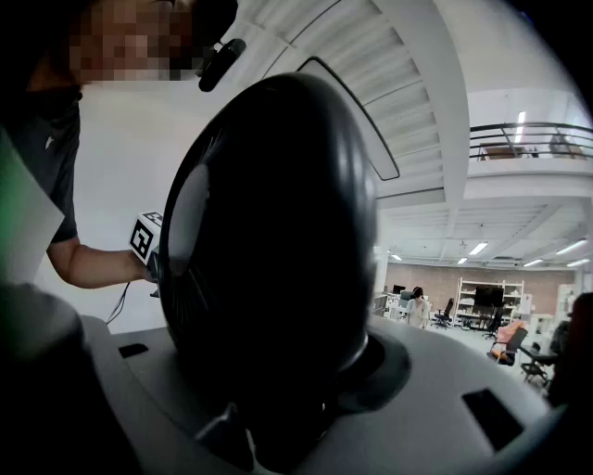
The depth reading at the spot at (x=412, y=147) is 1.02 m.
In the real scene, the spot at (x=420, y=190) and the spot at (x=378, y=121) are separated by 1.27 m, point to point.
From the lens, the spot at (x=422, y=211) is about 1.99 m away.
